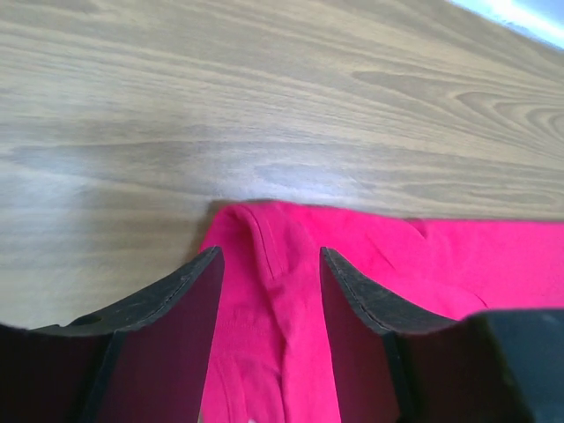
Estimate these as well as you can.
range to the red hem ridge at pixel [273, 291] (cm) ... 20
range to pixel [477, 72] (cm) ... 27
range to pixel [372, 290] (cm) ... 9
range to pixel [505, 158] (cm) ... 30
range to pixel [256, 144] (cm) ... 20
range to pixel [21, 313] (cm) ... 16
